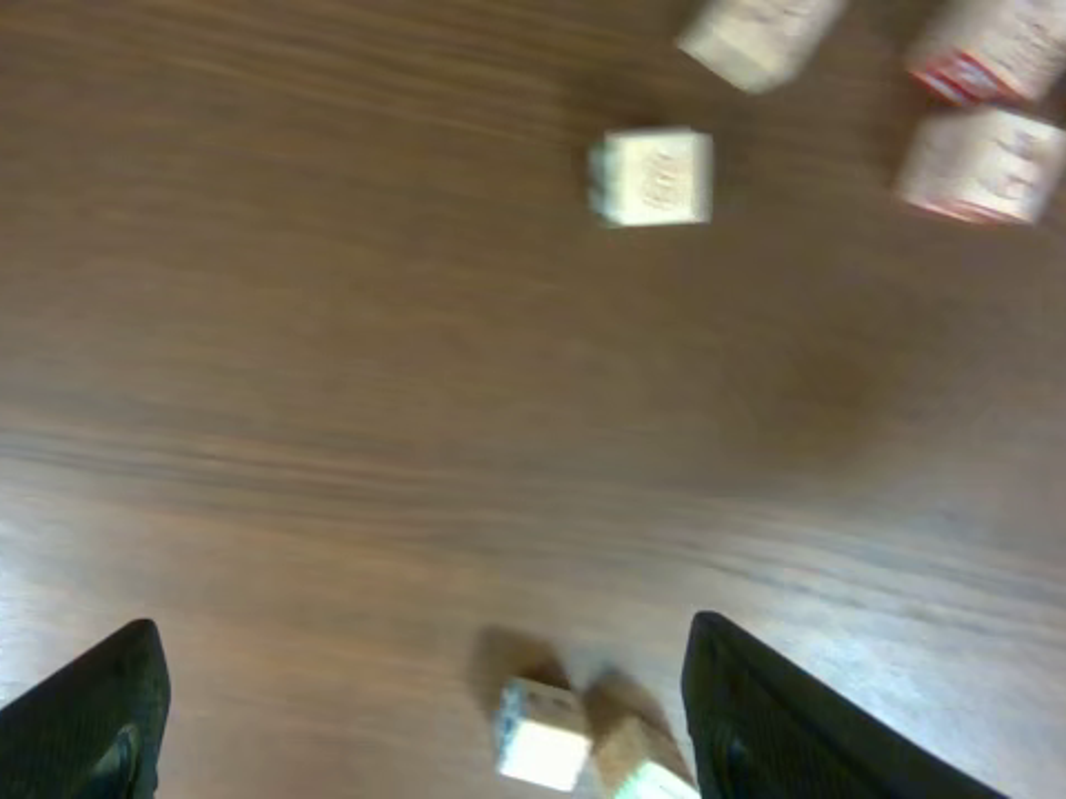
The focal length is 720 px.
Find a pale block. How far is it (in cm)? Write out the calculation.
Pixel: (654, 165)
Edge pixels: (652, 129), (652, 225)
Apparent span = 225 − 129 = 96 px
Physical span ≈ 3.2 cm
Depth = focal length × physical span ÷ apparent span = 720 × 3.2 ÷ 96 = 24.0 cm
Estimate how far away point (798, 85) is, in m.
0.272
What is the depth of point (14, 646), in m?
0.322
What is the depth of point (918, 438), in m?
0.299
